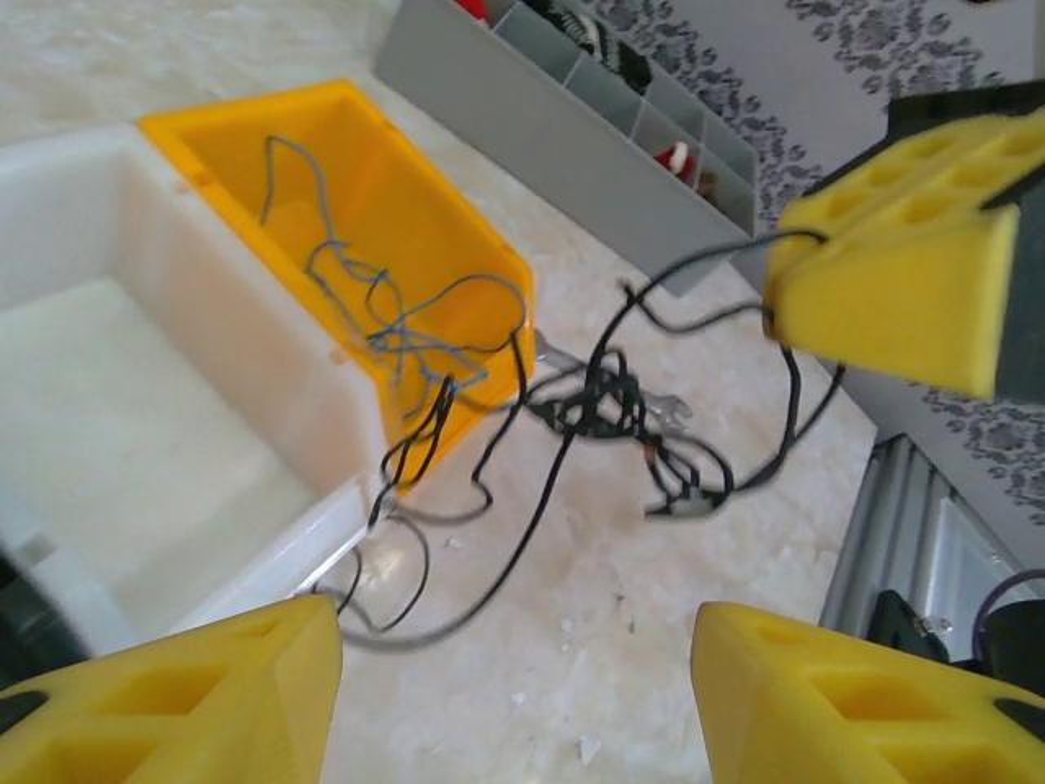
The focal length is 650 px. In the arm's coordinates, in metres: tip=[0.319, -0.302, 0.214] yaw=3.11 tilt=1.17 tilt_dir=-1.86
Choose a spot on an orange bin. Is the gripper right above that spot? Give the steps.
Orange bin: pixel (245, 108)
Where the gripper would land: (232, 769)
Error right in the image ≈ -0.076 m, ignoring height (the point only appears right of the landing spot because of the viewpoint)
Error up in the image ≈ 0.240 m
Image right, in the arm's axes = (cos(yaw), sin(yaw)) = (cos(3.11), sin(3.11)) = (-1.000, 0.032)
Image up, in the arm's axes = (-sin(yaw), cos(yaw)) = (-0.032, -1.000)
Move = error right · image right + error up · image up = -0.076 · (-1.000, 0.032) + 0.240 · (-0.032, -1.000) = (0.068, -0.242) m
New position = tip + move = (0.319, -0.302) + (0.068, -0.242) = (0.387, -0.544) m
Length of the move = √(0.068² + (-0.242)²) = 0.251 m
Lined up (within 0.02 m)? 0.251 ≥ 0.02, so no
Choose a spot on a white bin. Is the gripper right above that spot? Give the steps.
White bin: pixel (98, 196)
Where the gripper would land: (232, 769)
Error right in the image ≈ -0.111 m
Error up in the image ≈ 0.181 m
Image right, in the arm's axes = (cos(yaw), sin(yaw)) = (cos(3.11), sin(3.11)) = (-1.000, 0.032)
Image up, in the arm's axes = (-sin(yaw), cos(yaw)) = (-0.032, -1.000)
Move = error right · image right + error up · image up = -0.111 · (-1.000, 0.032) + 0.181 · (-0.032, -1.000) = (0.105, -0.185) m
New position = tip + move = (0.319, -0.302) + (0.105, -0.185) = (0.424, -0.487) m
Length of the move = √(0.105² + (-0.185)²) = 0.213 m
Lined up (within 0.02 m)? 0.213 ≥ 0.02, so no
